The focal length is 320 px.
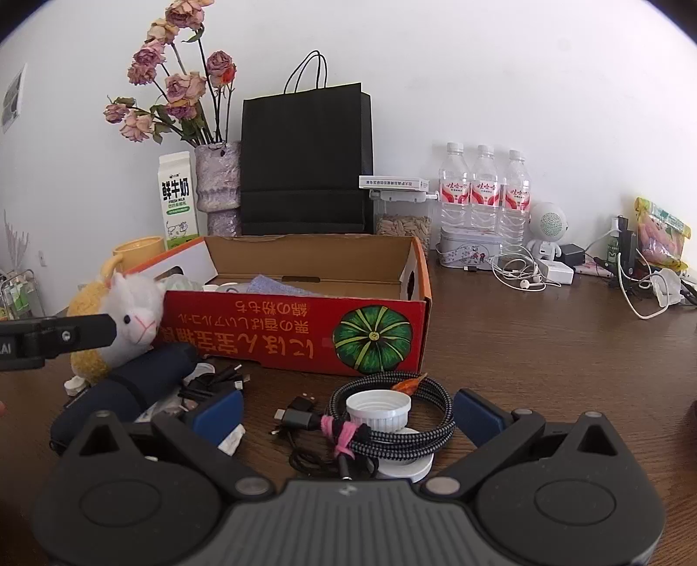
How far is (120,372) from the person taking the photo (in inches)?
7.60

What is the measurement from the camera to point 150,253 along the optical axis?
1.447 feet

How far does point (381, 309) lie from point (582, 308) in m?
0.354

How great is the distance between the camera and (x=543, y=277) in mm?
476

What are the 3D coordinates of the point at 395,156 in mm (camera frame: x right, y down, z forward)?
(94, -326, 607)

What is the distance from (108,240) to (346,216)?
2.922 ft

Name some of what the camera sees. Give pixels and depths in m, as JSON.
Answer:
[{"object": "black bag", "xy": [304, 165], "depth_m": 0.551}, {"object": "dark table", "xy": [544, 340], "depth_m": 0.309}]

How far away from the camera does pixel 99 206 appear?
2.730ft

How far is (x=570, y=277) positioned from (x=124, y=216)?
1.186 metres

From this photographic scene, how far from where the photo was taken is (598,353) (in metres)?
0.277

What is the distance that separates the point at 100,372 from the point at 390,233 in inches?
19.19

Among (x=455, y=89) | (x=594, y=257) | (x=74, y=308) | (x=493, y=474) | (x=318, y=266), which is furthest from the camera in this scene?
(x=594, y=257)

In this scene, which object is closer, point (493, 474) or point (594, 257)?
point (493, 474)

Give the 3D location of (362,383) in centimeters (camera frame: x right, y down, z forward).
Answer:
(0.9, 5.1, 23.7)

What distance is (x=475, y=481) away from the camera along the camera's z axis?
57mm

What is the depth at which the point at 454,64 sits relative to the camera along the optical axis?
491mm

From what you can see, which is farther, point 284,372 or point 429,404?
point 284,372

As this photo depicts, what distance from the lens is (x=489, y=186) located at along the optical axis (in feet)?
1.782
